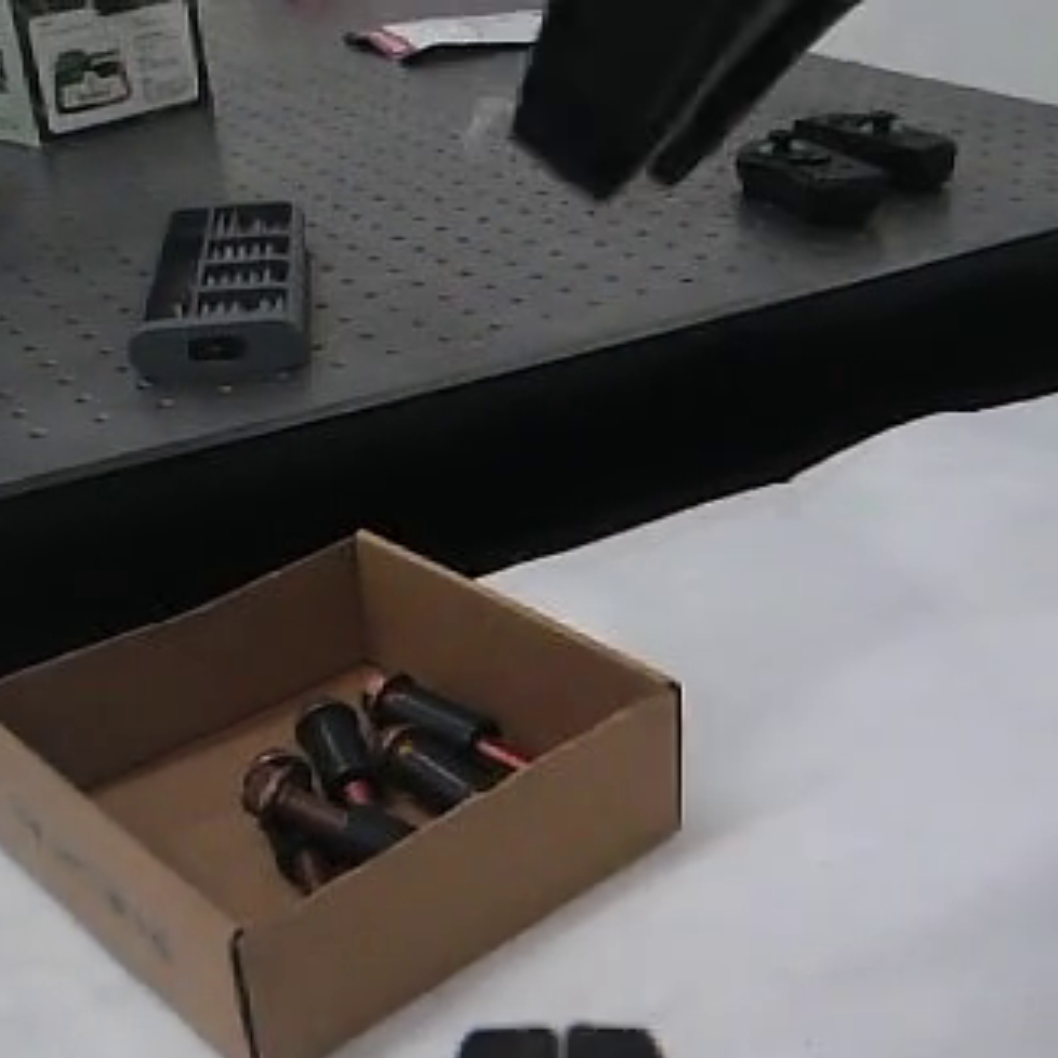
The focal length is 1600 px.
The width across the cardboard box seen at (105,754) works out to 15 cm.
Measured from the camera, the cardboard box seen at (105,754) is 49 cm away.
